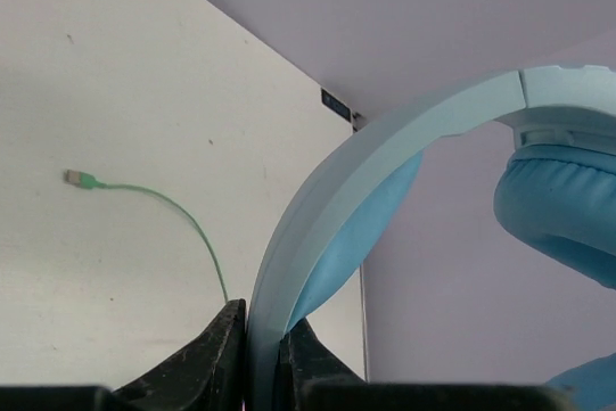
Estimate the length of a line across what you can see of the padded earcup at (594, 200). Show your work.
Actual size ≈ 3.8 cm
Edges: (567, 264), (614, 156)
Size in the image = √((614 − 567)² + (264 − 156)²) = 118 px
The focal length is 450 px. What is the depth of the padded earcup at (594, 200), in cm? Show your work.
Depth = focal length × actual size / size in the image = 450 × 3.8 / 118 = 14.5 cm
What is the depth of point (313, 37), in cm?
73.6
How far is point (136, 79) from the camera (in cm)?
53.4
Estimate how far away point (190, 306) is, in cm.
55.8
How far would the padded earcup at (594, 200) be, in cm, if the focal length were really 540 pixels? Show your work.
Depth = focal length × actual size / size in the image = 540 × 3.8 / 118 = 17.4 cm
